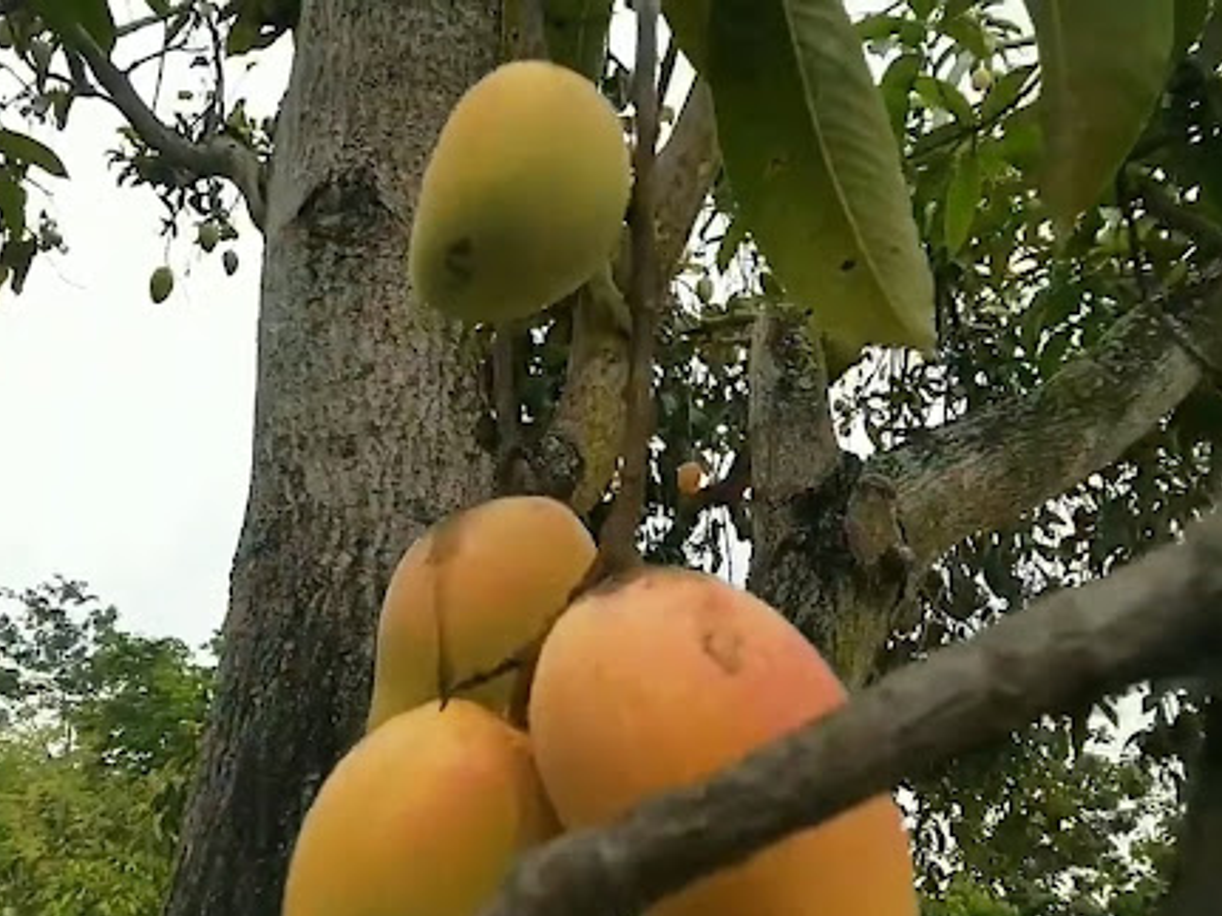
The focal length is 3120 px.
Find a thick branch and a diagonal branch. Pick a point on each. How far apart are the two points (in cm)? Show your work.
Thick branch: at (171, 140), depth ~ 421.7 cm
Diagonal branch: at (1053, 423), depth ~ 377.4 cm
Offset in the image plane ~ 119.6 cm
Depth offset = 421.7 - 377.4 = 44.3 cm
Straight-line distance = sqrt(offset in the image plane**2 + depth offset**2) = sqrt(119.6**2 + 44.3**2) = 127.5 cm
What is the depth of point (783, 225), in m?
2.105
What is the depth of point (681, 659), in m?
1.856
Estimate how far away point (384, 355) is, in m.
2.852
